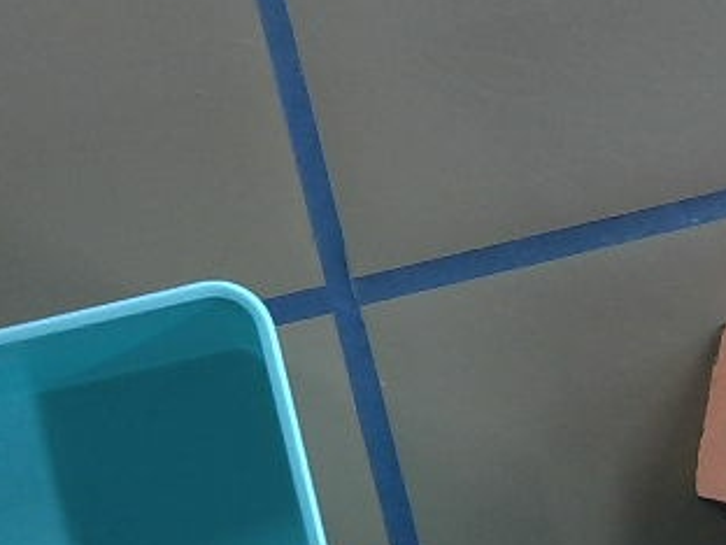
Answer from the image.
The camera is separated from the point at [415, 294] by 37.4 cm.
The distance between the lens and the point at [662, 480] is 36.7 cm.
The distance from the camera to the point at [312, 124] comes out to 38.0 cm.
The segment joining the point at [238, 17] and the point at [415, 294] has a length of 11.4 cm.
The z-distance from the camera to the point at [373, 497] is 36.6 cm.
